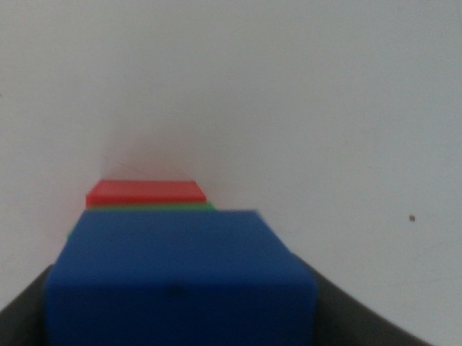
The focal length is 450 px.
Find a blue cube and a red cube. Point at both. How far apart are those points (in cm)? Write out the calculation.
Blue cube: pixel (179, 283), depth ~ 10.2 cm
Red cube: pixel (147, 191), depth ~ 21.9 cm
Difference across the image ~ 2.2 cm
Depth difference = 21.9 - 10.2 = 11.7 cm
Total distance = sqrt(difference across the image**2 + depth difference**2) = sqrt(2.2**2 + 11.7**2) = 11.9 cm
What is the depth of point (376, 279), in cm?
23.8
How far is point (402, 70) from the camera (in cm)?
22.8
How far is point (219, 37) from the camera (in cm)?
22.4
